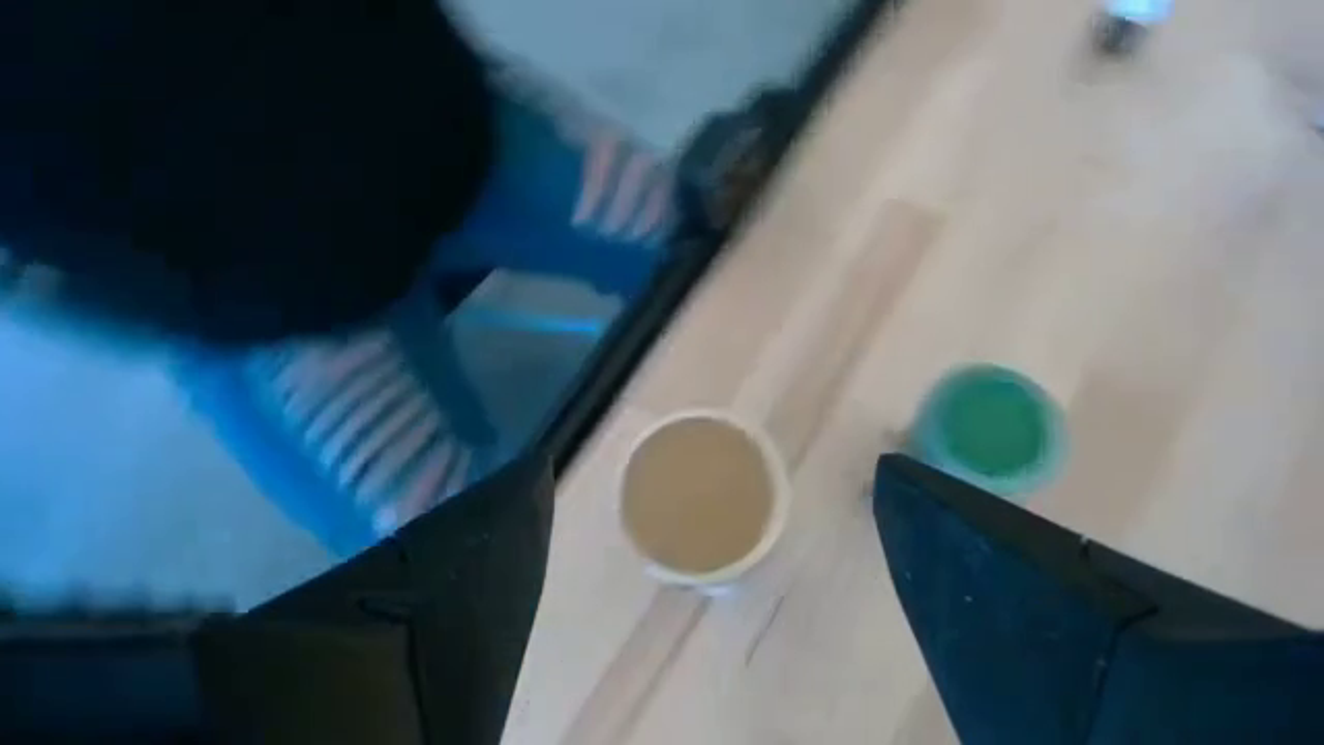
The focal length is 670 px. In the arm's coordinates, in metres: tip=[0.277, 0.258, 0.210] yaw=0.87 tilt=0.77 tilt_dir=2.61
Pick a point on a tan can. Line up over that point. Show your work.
Tan can: at (704, 493)
Going straight down, the gripper lands at: (748, 566)
Error right in the picture ≈ -0.014 m
Error up in the picture ≈ 0.024 m
Picture right, in the arm's axes = (cos(yaw), sin(yaw)) = (cos(0.87), sin(0.87)) = (0.645, 0.764)
Picture up, in the arm's axes = (-sin(yaw), cos(yaw)) = (-0.764, 0.645)
Move = error right · picture right + error up · picture up = -0.014 · (0.645, 0.764) + 0.024 · (-0.764, 0.645) = (-0.027, 0.005) m
Target = tip + move = (0.277, 0.258) + (-0.027, 0.005) = (0.250, 0.263) m
Distance to move = √((-0.027)² + 0.005²) = 0.027 m
Lined up before moving (within 0.02 m)? 0.027 ≥ 0.02, so no
